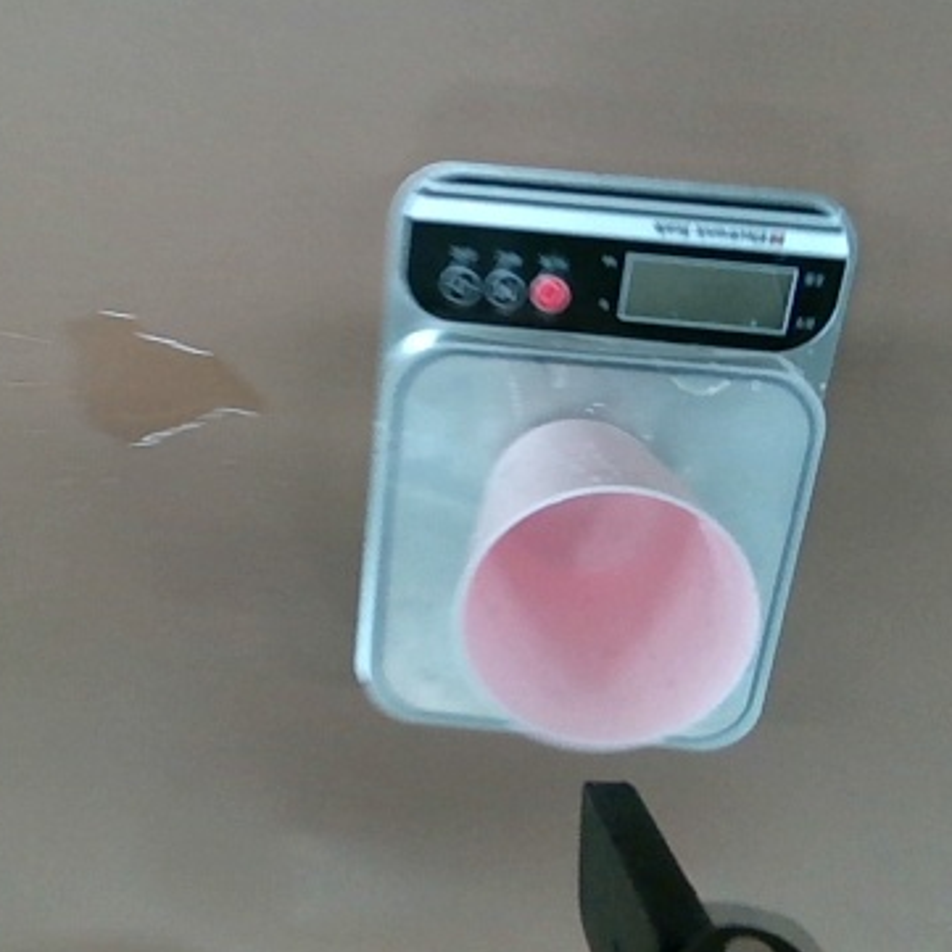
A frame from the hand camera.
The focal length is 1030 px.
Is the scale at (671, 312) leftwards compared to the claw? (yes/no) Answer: No
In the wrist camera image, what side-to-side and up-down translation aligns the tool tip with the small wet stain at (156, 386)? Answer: Left: 61 mm / up: 55 mm
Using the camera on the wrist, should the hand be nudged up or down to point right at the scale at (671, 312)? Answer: Up
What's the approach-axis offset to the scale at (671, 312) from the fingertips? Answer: ~173 mm
